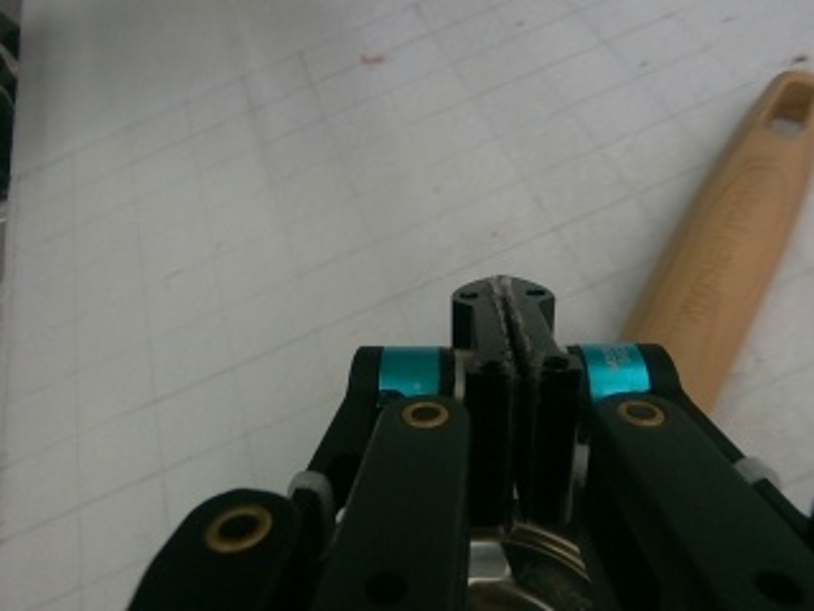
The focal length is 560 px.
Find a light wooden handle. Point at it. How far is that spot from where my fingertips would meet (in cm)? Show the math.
Where the fingertips would meet: at (484, 336), depth ≈ 11.2 cm
Light wooden handle: at (728, 240), depth ≈ 12.2 cm
Ahead = object depth - fingertip depth = 12.2 - 11.2 = 1.0 cm
Right of the fingertips ≈ 5.5 cm
Down from the fingertips ≈ -2.1 cm
Total distance = √(ahead² + right² + down²) = √(1.0² + 5.5² + (-2.1)²) = 6.0 cm
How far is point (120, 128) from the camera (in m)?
0.212
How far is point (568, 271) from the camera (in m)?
0.144
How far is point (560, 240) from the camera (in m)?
0.148
